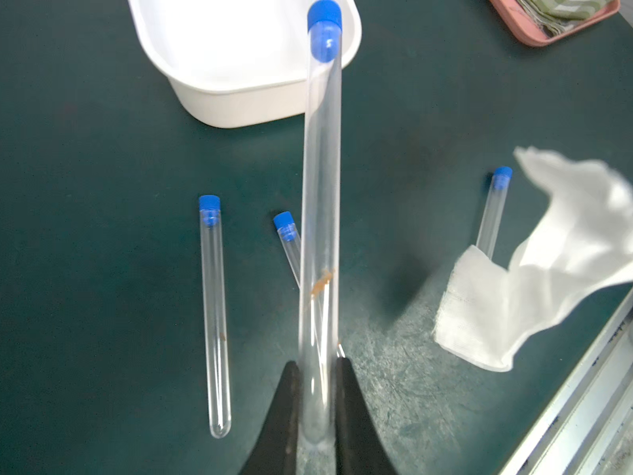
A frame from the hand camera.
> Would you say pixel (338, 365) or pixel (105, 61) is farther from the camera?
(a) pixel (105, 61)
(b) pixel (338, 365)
a
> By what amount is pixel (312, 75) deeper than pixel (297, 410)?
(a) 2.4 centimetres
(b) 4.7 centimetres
a
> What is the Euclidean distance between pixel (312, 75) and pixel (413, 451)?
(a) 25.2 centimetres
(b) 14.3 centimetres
a
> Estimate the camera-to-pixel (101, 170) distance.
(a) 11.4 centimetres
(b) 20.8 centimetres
b
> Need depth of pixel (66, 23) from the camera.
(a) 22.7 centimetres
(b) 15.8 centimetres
a
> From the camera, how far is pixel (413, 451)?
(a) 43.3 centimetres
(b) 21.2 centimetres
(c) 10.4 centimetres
b
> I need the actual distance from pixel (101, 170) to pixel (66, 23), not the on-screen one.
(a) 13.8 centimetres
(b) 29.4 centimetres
a
